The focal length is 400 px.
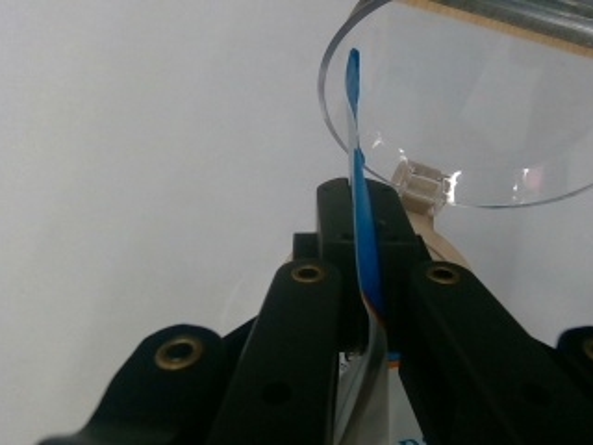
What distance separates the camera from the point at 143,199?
258mm

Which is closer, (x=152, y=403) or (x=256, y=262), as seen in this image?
(x=152, y=403)

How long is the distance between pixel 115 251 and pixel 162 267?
3.1 centimetres

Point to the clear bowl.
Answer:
(499, 102)

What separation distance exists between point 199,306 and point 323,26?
205 mm

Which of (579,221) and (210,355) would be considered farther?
(579,221)

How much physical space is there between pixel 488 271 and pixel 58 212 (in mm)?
267

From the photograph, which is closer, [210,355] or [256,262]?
[210,355]

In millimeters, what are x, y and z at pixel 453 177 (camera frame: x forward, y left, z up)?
(132, -53, 15)

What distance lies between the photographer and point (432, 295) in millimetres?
71

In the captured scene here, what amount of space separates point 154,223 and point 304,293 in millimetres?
201

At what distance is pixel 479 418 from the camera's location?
52 millimetres

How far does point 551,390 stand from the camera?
5.0cm

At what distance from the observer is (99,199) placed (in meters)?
0.26

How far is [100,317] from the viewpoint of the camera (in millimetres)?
243

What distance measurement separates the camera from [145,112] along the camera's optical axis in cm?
27.2

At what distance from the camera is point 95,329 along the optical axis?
0.24 meters

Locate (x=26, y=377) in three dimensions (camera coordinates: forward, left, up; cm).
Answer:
(23.8, 15.2, -8.8)
